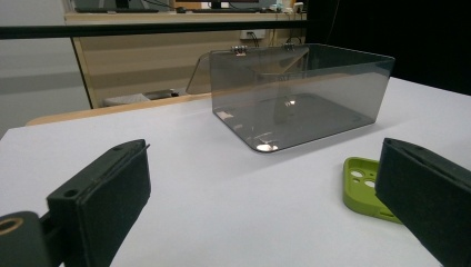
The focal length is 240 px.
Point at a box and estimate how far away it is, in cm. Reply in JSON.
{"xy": [297, 94], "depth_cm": 27.6}
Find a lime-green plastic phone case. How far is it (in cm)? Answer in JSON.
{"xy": [362, 201], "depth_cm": 20.9}
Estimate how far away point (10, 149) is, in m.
0.30
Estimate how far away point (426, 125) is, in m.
0.37
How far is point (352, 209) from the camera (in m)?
0.22
